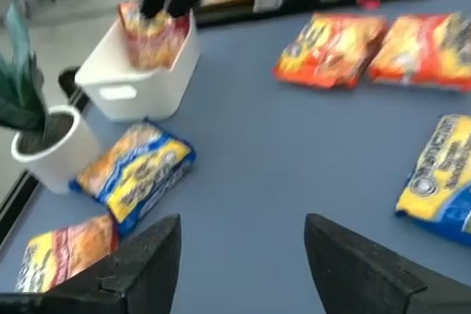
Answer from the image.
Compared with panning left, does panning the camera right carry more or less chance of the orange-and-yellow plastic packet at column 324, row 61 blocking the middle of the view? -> more
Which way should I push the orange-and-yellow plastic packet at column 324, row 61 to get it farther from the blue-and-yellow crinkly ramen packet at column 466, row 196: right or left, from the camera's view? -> left
